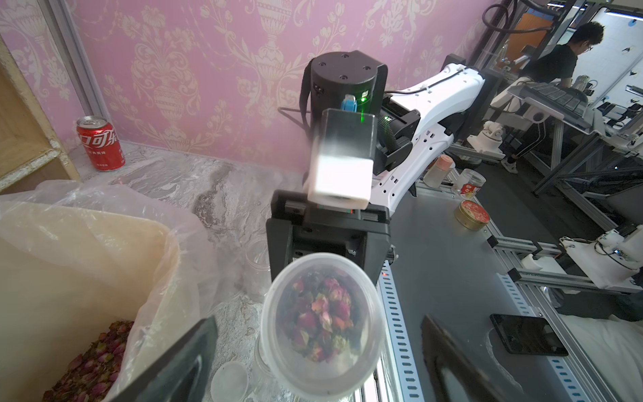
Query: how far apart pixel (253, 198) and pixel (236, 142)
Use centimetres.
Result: 23 cm.
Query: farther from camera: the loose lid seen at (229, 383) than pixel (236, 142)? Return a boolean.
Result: False
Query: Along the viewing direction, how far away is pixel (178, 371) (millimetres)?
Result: 70 mm.
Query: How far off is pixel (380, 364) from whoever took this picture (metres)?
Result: 0.43 m.
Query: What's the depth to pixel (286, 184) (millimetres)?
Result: 707 mm.
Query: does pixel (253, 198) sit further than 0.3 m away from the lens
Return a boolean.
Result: True
